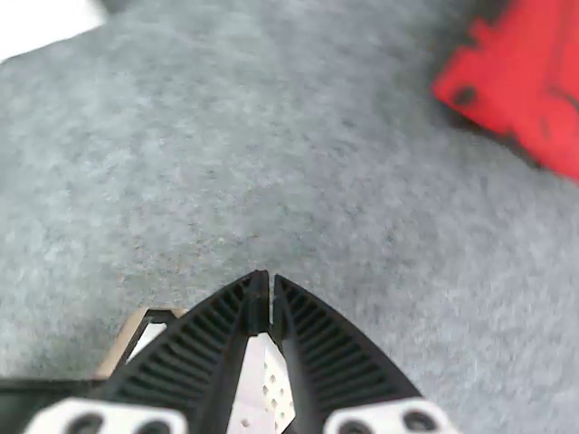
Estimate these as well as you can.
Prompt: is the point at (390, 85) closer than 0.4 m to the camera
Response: Yes

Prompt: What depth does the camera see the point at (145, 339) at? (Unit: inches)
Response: About 8.8 in

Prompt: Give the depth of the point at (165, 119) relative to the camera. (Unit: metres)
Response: About 0.195 m

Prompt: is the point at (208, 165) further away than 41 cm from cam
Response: No

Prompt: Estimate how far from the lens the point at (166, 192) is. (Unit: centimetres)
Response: About 20.8 cm

